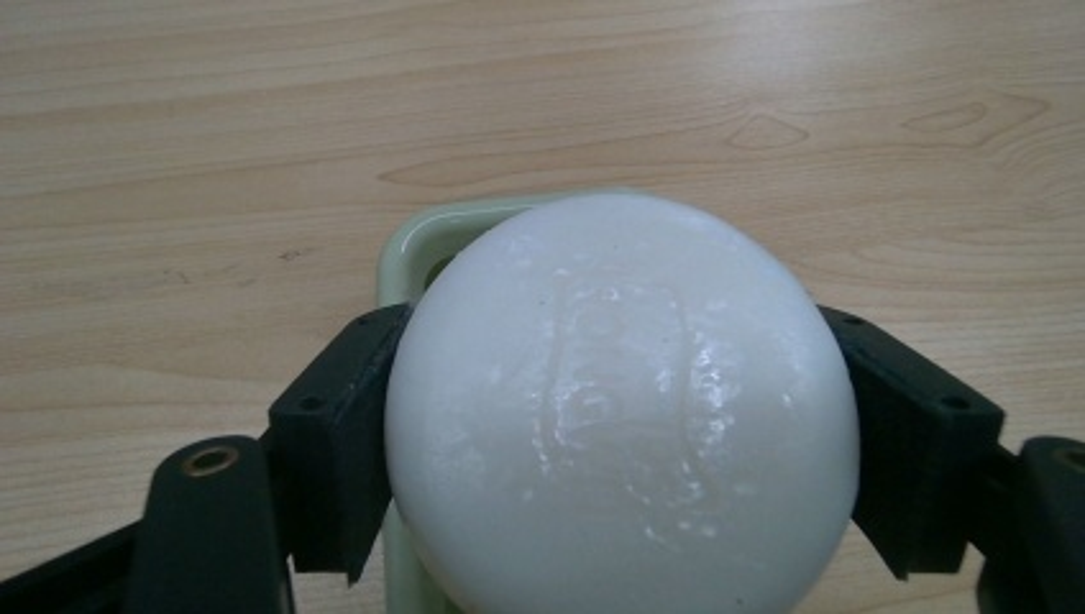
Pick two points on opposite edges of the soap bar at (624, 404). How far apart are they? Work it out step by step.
True span ≈ 6.1 cm
Opposite edges: (387, 404), (853, 404)
Span in pixels = 853 − 387 = 466 px
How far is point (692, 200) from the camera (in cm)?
19.3
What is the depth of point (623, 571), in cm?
6.2
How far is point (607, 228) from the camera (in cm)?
8.0
